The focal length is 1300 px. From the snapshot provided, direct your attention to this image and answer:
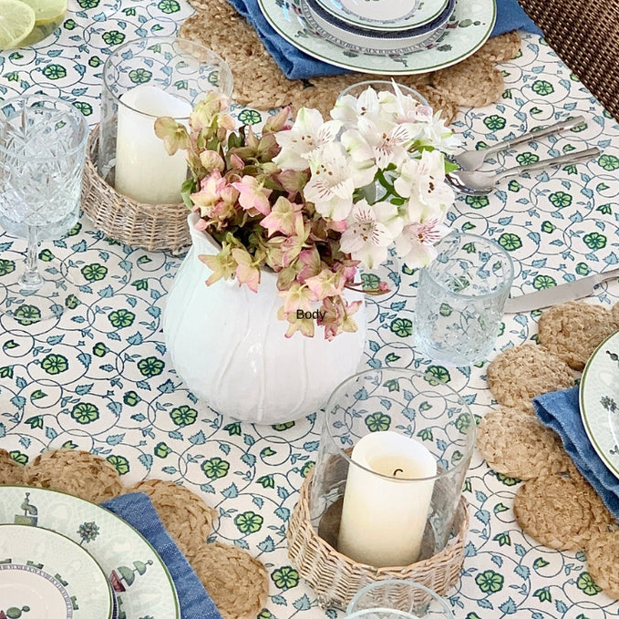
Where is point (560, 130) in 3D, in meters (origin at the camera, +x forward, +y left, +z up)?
(1.61, -0.31, 0.22)

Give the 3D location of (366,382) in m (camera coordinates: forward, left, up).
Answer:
(1.14, -0.05, -0.06)

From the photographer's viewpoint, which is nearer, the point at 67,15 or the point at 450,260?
the point at 450,260

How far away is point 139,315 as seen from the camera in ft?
4.43

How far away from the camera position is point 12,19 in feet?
5.13

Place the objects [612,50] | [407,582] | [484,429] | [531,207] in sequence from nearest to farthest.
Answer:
[407,582], [484,429], [531,207], [612,50]

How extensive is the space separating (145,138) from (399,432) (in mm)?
417

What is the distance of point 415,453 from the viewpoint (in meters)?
1.12

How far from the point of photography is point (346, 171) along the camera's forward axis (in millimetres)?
1040

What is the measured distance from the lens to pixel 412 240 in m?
1.08

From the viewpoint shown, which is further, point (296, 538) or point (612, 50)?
point (612, 50)

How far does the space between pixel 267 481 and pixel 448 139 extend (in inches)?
14.4

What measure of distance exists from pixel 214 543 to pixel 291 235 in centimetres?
30

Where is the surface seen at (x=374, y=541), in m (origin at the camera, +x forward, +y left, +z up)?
(1.11, -0.06, -0.20)

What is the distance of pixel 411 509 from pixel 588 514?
226 mm

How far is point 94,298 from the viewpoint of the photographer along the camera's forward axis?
136 centimetres

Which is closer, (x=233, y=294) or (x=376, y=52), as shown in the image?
(x=233, y=294)

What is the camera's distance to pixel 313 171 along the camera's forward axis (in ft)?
3.41

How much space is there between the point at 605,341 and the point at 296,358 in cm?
35

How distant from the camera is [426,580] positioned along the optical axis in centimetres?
112

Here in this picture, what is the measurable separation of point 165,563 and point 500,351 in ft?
1.46

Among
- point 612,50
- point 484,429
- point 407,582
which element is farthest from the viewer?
point 612,50

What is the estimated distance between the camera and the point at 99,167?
1413 mm
